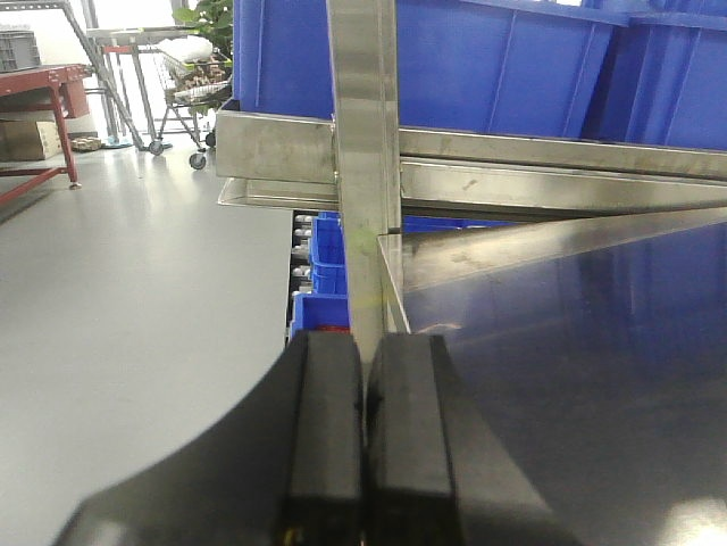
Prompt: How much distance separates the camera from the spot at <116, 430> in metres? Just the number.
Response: 1.37

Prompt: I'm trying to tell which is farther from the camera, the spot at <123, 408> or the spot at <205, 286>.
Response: spot at <205, 286>

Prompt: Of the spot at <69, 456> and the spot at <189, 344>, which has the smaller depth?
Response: spot at <69, 456>

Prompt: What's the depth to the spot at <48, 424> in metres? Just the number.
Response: 1.40

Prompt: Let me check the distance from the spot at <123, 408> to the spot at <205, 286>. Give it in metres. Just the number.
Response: 0.73

